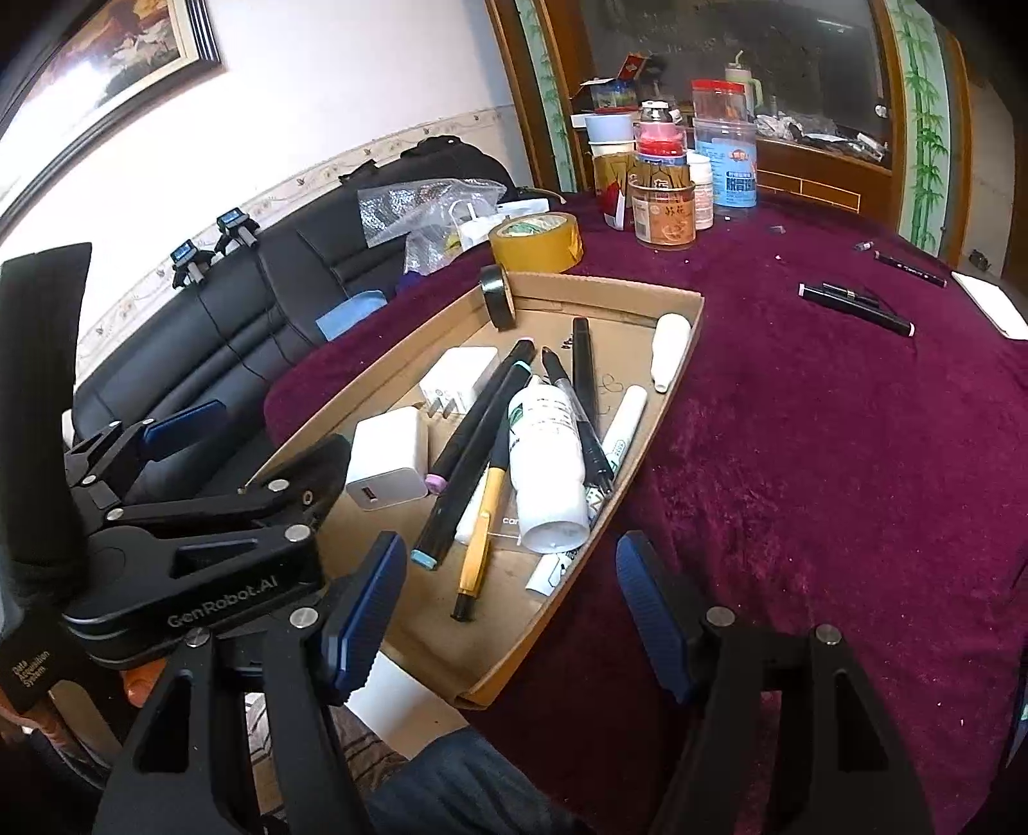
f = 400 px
Operator: If the image is read out row by row starting from the top, is the tape roll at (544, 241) reached after the white bottle at (547, 471)?
Robot: no
Operator: If fog creeps into the image from the top edge, which of the white bottle at (547, 471) or the tape roll is swallowed first?
Robot: the tape roll
